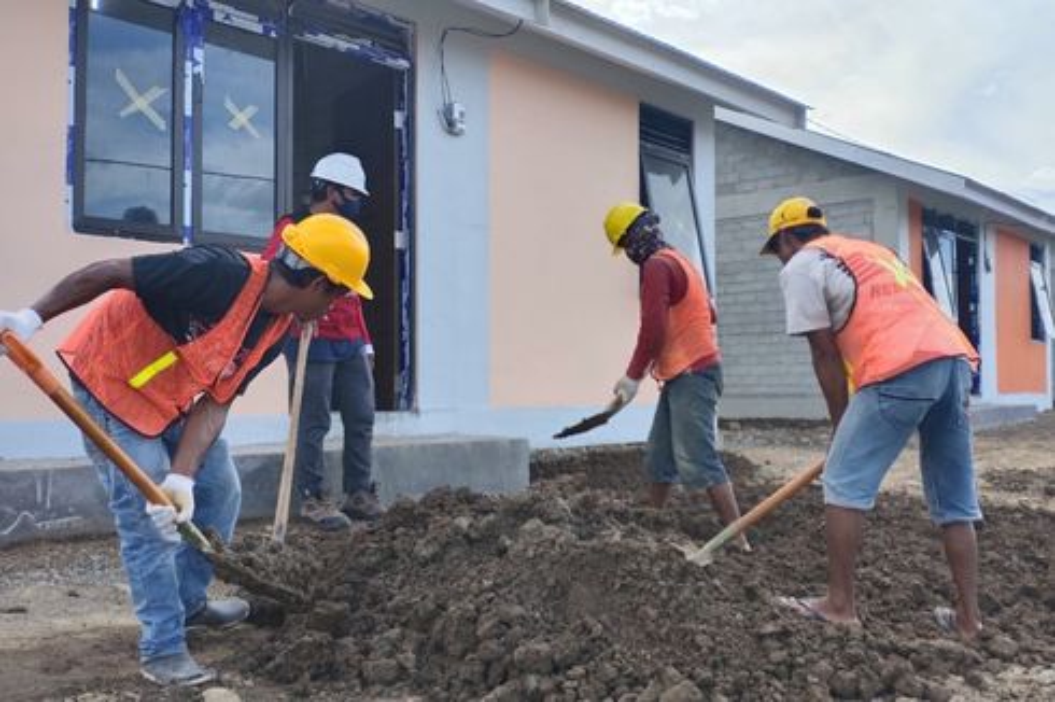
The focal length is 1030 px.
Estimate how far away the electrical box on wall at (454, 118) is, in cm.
707.4
